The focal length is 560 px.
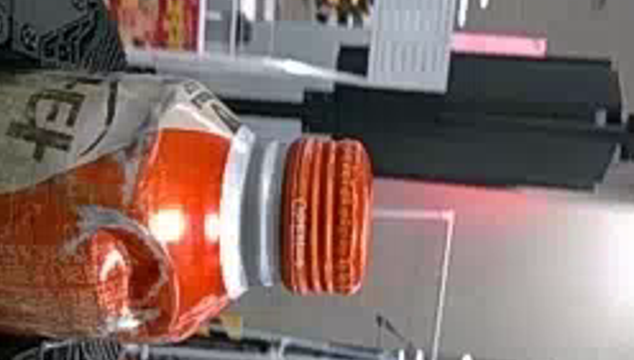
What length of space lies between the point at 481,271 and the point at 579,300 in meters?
0.391

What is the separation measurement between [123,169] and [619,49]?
3830 millimetres

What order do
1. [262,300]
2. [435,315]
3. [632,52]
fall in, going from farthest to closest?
[632,52] → [262,300] → [435,315]

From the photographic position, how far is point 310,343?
2.267 metres

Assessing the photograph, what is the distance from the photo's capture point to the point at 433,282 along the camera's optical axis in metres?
2.164

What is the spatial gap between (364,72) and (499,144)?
1.272ft

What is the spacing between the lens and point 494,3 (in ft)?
19.380

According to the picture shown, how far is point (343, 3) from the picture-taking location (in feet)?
24.784

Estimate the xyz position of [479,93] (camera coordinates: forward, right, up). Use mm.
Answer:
(1368, 402, 214)

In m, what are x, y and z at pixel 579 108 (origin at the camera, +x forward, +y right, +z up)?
(1.325, 0.634, 0.173)

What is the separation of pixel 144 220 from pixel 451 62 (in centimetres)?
139.7

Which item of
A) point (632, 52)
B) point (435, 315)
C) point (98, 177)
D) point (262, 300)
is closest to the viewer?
point (98, 177)

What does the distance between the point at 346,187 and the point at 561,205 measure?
2155 mm

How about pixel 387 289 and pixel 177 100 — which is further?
pixel 387 289

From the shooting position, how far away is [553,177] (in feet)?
4.657

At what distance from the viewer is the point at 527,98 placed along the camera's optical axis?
1.354m

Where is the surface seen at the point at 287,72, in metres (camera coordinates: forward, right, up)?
(1.196, -0.062, 0.228)

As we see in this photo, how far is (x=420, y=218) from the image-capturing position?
2.130 metres

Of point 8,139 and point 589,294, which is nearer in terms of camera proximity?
point 8,139

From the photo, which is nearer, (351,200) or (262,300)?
(351,200)

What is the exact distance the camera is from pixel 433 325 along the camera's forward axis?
85.76 inches

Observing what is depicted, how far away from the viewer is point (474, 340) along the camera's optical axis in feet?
7.182

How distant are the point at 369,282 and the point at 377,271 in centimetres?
5.3
